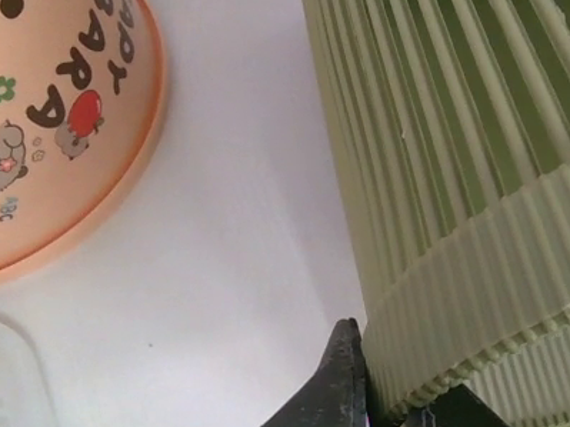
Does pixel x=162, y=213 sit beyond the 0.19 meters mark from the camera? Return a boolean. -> true
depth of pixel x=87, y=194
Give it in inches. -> Looks like 13.3 inches.
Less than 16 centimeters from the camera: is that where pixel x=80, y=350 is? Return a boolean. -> false
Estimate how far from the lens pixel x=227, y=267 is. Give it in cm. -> Estimated at 33.8 centimeters.
